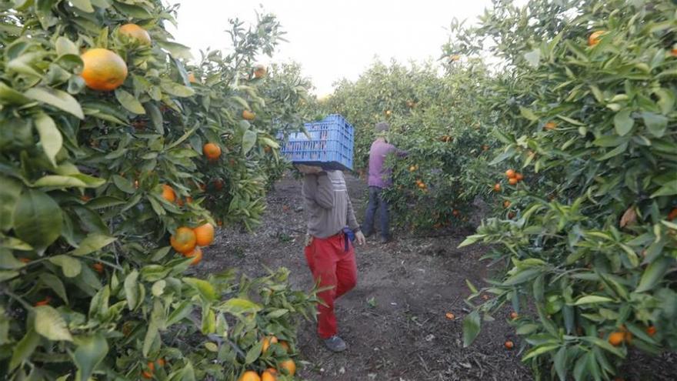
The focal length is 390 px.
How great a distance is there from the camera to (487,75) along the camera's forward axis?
3029 millimetres

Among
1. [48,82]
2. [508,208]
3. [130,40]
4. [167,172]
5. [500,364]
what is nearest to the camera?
[48,82]

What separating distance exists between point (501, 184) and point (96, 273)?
2.61 metres

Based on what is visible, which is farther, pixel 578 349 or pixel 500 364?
pixel 500 364

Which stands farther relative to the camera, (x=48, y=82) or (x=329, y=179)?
(x=329, y=179)

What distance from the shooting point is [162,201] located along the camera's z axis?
1086 millimetres

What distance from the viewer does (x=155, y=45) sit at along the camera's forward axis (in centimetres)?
121

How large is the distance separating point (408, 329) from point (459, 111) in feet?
8.63

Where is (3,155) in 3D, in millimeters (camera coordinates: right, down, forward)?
(-589, -61, 689)

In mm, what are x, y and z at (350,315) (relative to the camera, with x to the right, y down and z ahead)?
(109, 1150, 3592)

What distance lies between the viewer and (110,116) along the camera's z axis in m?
0.87

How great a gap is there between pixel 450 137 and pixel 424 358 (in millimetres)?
2547

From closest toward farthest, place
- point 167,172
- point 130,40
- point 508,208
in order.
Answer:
point 130,40 → point 167,172 → point 508,208

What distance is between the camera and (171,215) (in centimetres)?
121

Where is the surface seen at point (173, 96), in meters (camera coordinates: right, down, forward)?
(-0.54, -0.31, 1.27)

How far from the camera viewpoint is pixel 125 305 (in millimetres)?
958

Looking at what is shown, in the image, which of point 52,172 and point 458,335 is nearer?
point 52,172

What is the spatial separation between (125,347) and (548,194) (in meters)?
1.71

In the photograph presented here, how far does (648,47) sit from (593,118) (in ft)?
1.05

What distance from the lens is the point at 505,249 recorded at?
2285 mm

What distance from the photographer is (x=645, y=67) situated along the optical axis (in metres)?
1.13

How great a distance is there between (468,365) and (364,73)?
19.5 ft

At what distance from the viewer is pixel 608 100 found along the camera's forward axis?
1.13m
